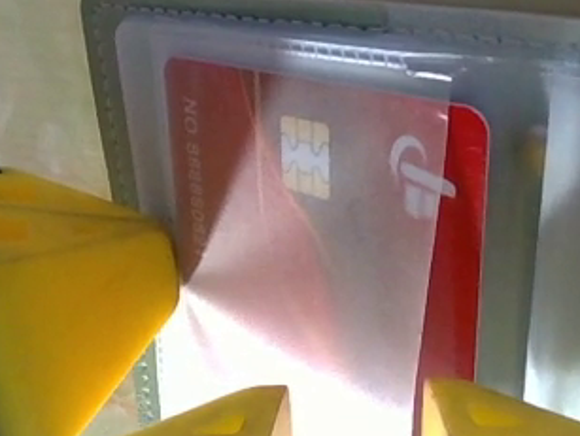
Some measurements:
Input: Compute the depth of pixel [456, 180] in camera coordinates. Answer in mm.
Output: Looking through the camera, pixel [456, 180] is about 90 mm away.
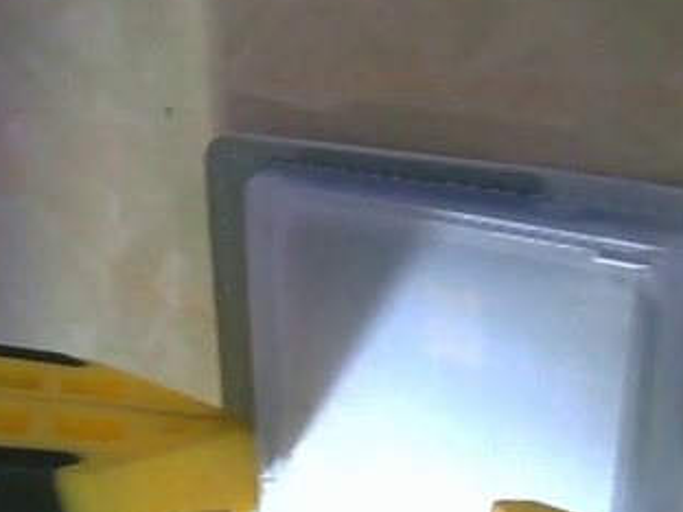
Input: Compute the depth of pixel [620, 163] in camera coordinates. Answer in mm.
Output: Looking through the camera, pixel [620, 163] is about 106 mm away.
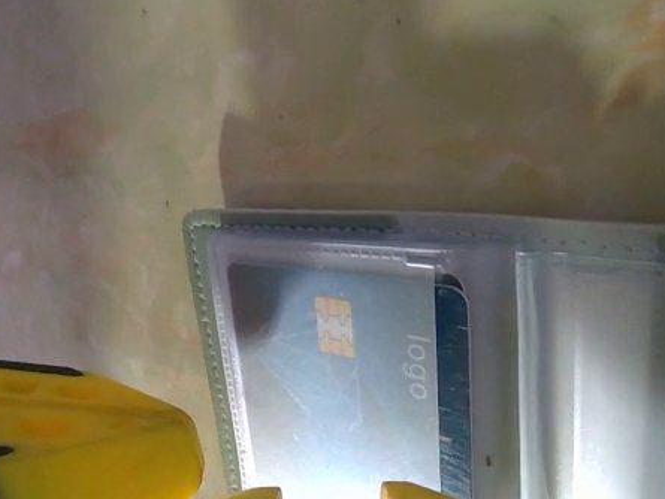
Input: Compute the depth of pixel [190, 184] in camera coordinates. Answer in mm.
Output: Looking through the camera, pixel [190, 184] is about 148 mm away.
